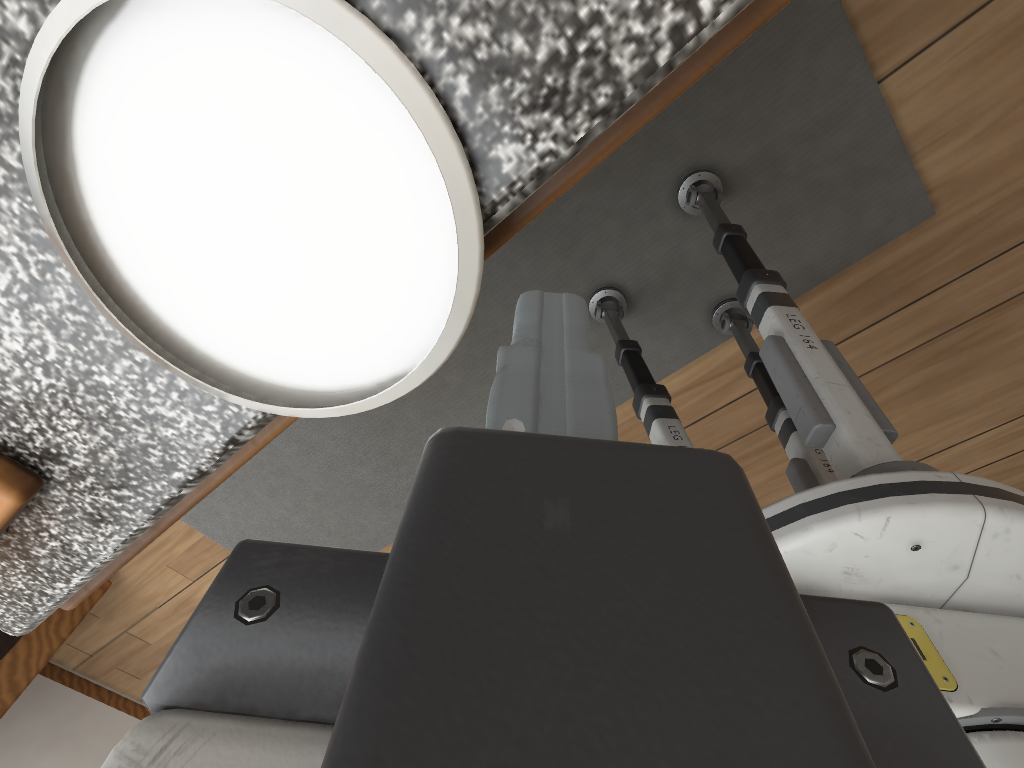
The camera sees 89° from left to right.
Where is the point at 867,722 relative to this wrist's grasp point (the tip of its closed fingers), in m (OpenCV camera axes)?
(0.023, 0.055, -0.116)

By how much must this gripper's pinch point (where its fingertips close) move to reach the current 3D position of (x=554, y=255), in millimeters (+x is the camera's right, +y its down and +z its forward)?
(91, -292, 1097)

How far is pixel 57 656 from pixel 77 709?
0.28 m

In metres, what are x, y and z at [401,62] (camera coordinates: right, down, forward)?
(-0.053, -0.155, 0.250)

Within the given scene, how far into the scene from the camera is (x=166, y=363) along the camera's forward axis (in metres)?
0.35

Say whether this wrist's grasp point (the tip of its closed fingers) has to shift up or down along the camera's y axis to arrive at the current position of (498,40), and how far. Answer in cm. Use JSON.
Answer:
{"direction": "up", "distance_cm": 14.8}

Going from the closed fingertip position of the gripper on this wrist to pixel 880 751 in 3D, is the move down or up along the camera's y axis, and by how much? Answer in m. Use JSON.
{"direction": "down", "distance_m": 0.057}

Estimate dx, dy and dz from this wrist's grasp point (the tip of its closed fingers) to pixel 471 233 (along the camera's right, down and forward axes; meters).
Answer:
(-0.035, -0.063, 0.124)

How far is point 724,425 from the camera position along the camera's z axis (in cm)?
151.5

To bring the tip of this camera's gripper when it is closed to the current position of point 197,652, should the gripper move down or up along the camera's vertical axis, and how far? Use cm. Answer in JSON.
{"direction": "down", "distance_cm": 4.9}

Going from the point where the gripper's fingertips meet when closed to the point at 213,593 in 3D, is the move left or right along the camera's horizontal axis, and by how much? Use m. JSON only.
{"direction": "left", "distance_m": 0.046}

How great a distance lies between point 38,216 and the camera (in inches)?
12.76

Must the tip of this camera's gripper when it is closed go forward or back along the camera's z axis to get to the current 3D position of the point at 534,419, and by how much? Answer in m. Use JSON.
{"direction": "back", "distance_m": 0.062}

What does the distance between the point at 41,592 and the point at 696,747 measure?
766 millimetres

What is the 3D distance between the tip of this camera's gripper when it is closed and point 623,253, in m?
1.15

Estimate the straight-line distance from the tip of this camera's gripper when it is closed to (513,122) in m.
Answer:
0.16

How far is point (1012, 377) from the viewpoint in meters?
1.36

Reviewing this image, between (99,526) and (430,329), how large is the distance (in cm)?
40.2

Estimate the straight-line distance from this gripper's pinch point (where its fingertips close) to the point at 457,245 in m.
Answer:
0.14

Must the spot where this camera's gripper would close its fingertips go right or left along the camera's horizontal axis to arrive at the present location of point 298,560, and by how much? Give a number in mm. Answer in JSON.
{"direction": "left", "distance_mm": 38}
